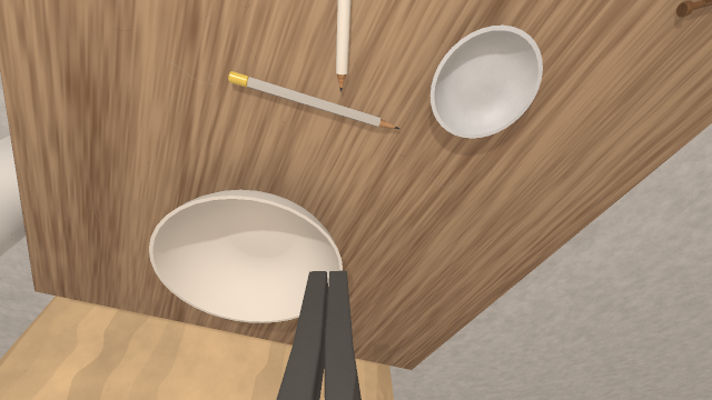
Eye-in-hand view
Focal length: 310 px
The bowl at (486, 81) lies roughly 20.7 cm from the fingertips.
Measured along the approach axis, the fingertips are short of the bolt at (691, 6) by 16.8 cm.
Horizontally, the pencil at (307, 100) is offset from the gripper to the left.
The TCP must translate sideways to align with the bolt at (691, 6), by 24.0 cm right.
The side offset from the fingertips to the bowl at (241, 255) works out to 11.3 cm left.
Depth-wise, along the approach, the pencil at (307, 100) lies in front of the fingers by 16.4 cm.
